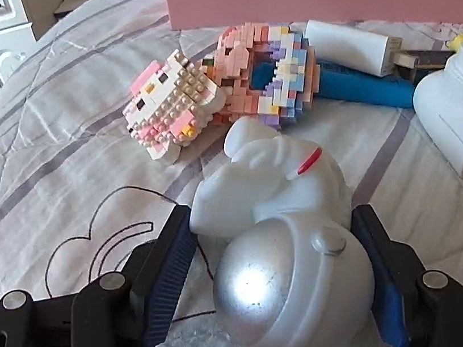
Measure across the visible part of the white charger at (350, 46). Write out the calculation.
Physical span ~ 2.2 cm
Opposite edges: (346, 67), (355, 28)
Span in the image = sqrt((355 - 346)**2 + (67 - 28)**2) = 40 px
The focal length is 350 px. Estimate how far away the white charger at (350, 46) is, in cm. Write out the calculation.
Depth = focal length * physical span / span in the image = 350 * 2.2 / 40 = 19.3 cm
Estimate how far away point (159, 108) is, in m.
0.143
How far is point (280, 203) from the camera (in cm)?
8.7
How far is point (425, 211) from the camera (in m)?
0.130
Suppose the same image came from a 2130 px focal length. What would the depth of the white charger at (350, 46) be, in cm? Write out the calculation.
Depth = focal length * physical span / span in the image = 2130 * 2.2 / 40 = 117.2 cm
